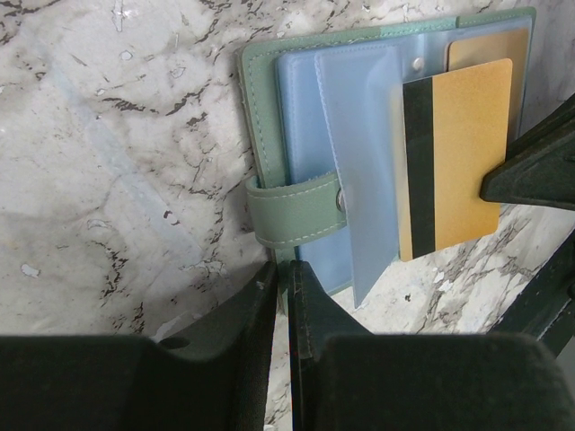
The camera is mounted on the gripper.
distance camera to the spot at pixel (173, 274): 13.2 cm.
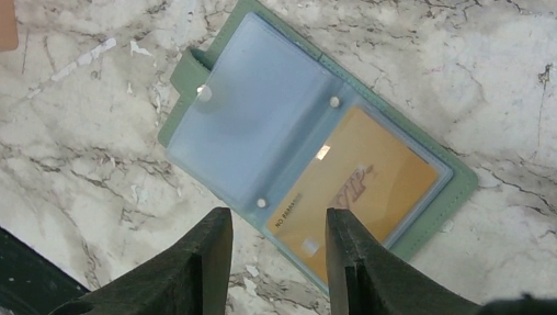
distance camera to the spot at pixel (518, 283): 22.5 cm.
